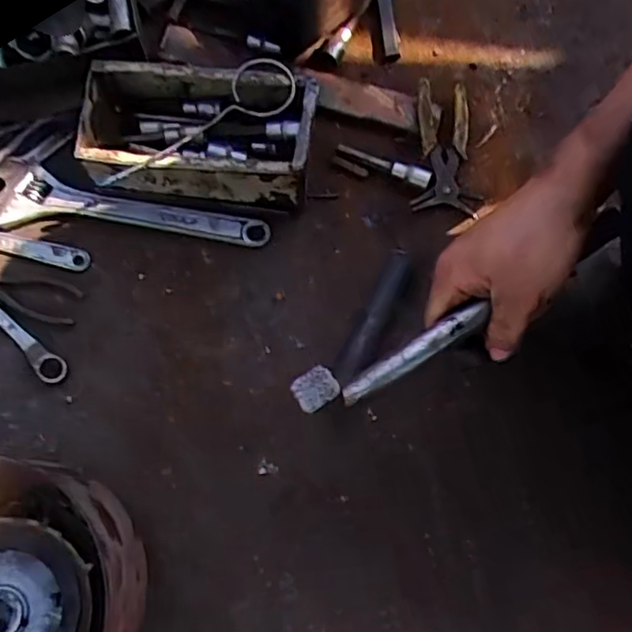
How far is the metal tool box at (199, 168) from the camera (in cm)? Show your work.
Opposite edges: (78, 120), (310, 144)
True span ≈ 22.5 cm
Span in pixels = sqrt((310 - 78)^2 + (144 - 120)^2) = 233 px
Focal length ≈ 610 px
Distance from the camera = focal length * true span / span in pixels = 610 * 22.5 / 233 = 58.9 cm
